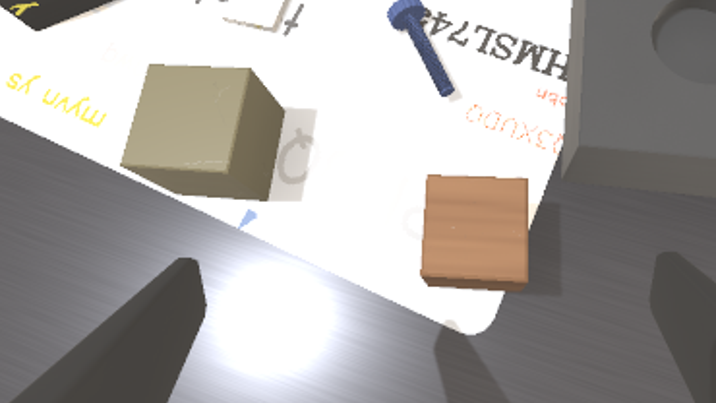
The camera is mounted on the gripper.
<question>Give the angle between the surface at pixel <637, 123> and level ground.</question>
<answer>0 deg</answer>
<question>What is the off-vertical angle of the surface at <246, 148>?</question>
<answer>0 deg</answer>
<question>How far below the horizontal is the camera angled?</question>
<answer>71 deg</answer>
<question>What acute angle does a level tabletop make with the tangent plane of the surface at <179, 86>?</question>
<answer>0 deg</answer>
